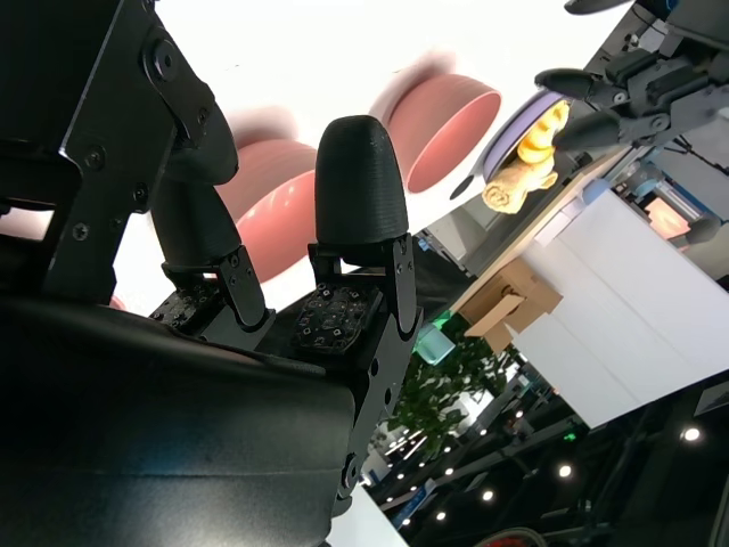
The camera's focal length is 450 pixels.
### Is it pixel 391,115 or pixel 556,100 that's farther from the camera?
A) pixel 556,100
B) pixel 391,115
A

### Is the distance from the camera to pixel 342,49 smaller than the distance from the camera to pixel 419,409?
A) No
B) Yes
B

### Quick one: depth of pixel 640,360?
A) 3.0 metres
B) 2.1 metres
B

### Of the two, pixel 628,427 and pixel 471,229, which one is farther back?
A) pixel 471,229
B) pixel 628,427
B

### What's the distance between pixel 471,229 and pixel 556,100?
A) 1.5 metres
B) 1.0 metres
A

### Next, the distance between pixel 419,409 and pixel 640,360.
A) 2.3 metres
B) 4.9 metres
A

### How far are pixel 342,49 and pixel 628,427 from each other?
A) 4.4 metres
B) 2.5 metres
A

